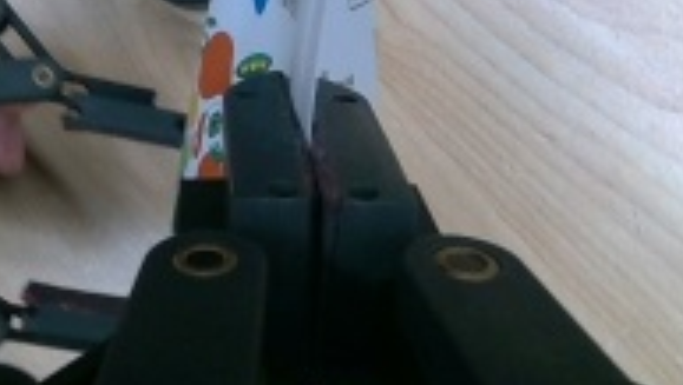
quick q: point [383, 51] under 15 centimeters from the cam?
No.

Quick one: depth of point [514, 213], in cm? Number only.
28.1

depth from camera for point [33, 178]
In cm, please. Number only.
27.0

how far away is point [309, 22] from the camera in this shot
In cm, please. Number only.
12.1

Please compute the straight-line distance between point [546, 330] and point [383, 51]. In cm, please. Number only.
21.4

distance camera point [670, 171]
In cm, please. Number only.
28.3

